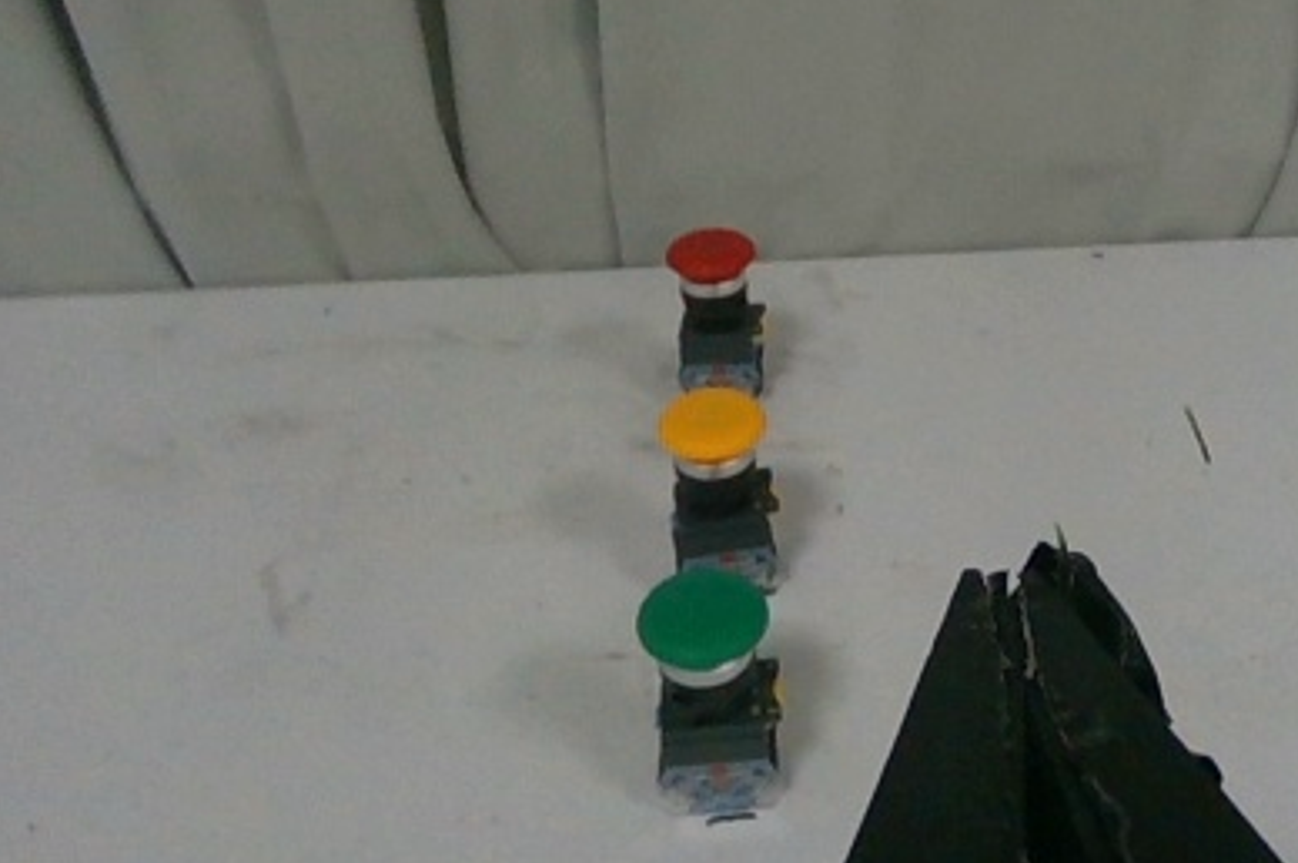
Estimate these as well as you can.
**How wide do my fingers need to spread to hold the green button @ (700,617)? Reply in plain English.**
Around 0.038 m, I'd say.

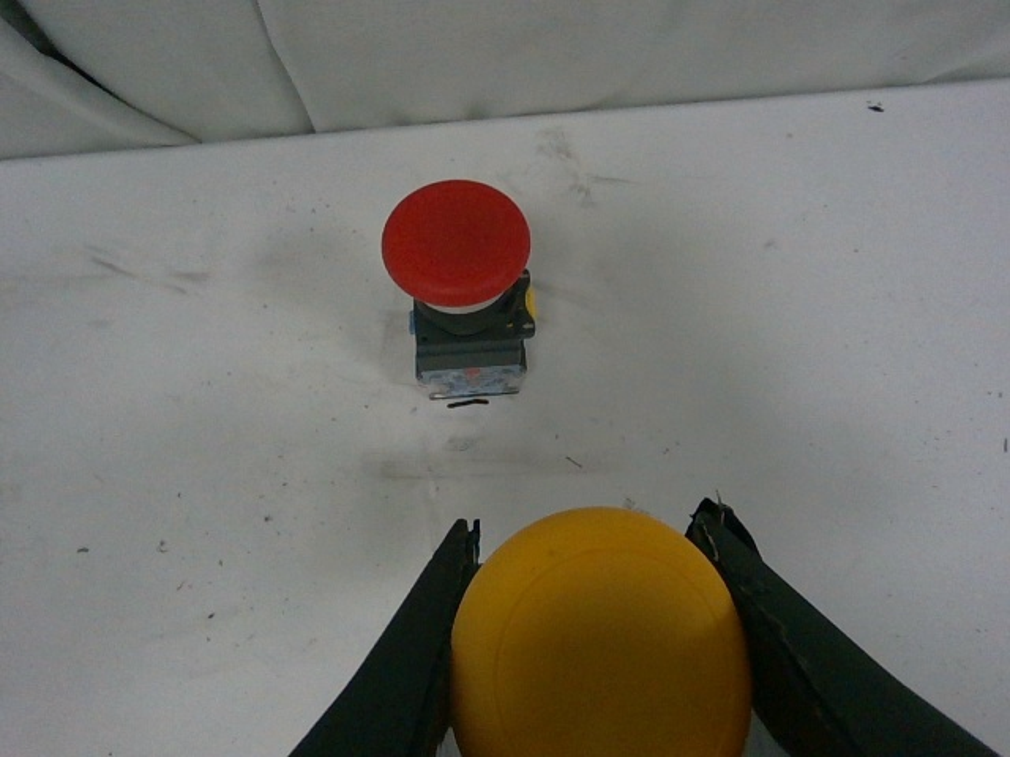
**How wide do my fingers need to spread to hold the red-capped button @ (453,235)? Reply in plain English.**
Around 0.036 m, I'd say.

